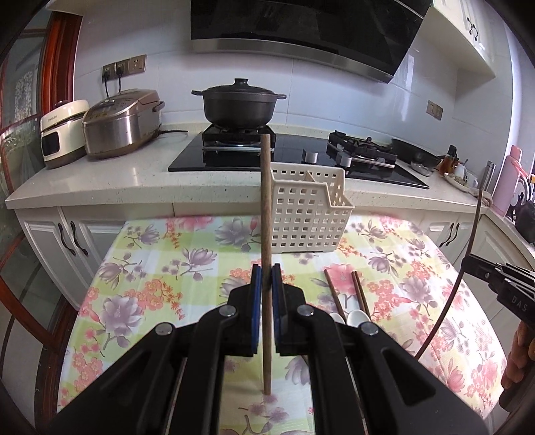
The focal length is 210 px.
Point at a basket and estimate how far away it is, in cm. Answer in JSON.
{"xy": [311, 212], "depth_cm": 33.4}
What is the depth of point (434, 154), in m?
1.029
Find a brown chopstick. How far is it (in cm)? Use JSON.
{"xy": [359, 292], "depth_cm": 30.9}
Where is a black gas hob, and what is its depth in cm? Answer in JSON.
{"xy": [196, 157], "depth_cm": 48.9}
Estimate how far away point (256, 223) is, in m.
0.448
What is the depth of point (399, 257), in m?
0.393
